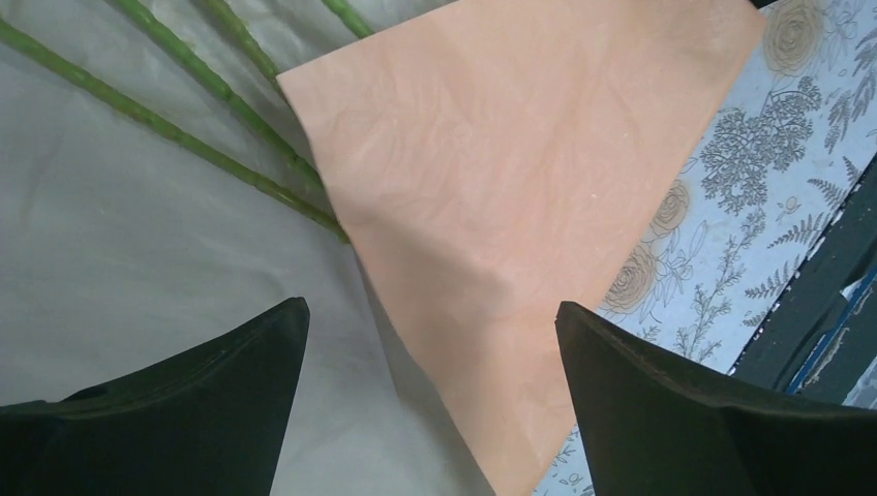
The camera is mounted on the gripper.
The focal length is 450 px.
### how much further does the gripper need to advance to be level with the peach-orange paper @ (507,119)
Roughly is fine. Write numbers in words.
seven centimetres

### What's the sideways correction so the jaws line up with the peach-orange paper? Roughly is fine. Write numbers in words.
three centimetres to the right

